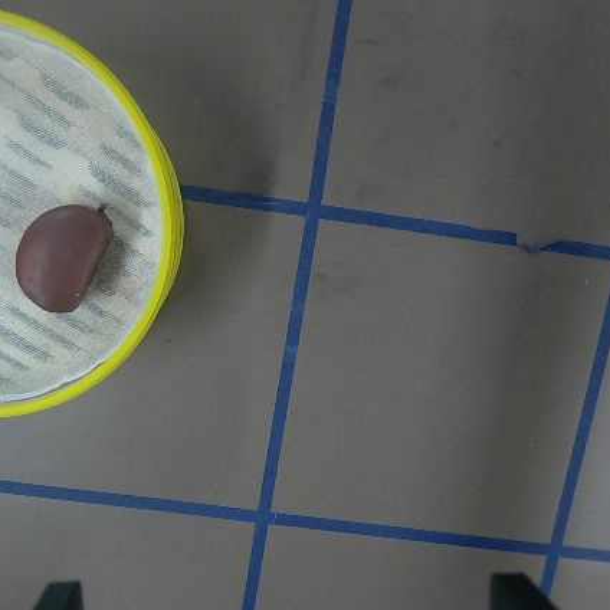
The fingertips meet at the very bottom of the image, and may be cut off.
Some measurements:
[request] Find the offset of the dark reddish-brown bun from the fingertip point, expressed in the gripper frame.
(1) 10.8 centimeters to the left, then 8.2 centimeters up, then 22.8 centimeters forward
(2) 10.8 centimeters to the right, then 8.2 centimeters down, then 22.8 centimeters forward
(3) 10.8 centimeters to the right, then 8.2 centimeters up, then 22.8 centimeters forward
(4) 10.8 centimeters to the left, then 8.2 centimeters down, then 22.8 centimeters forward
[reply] (1) 10.8 centimeters to the left, then 8.2 centimeters up, then 22.8 centimeters forward
